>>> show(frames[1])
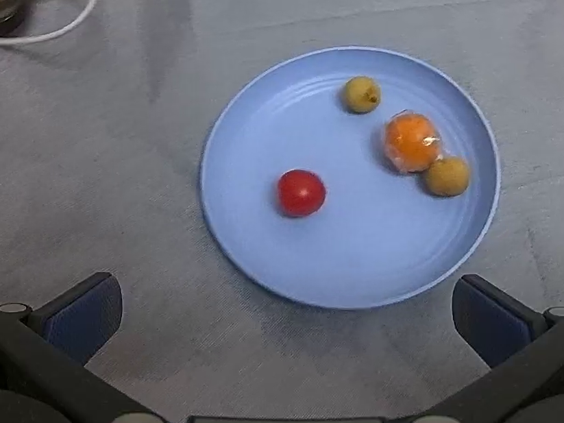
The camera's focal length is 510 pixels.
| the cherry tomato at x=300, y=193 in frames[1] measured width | 0.033 meters |
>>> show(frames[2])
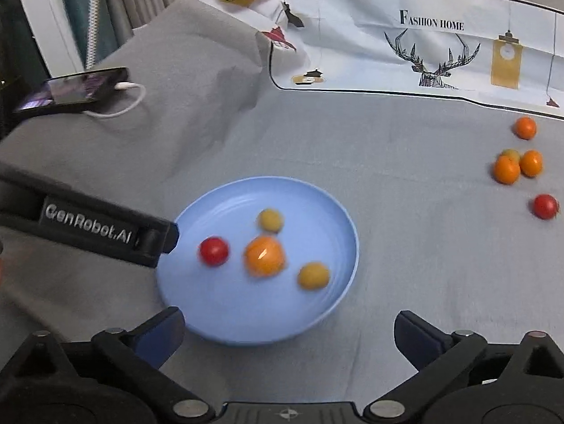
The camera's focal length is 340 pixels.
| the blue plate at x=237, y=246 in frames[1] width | 0.200 meters |
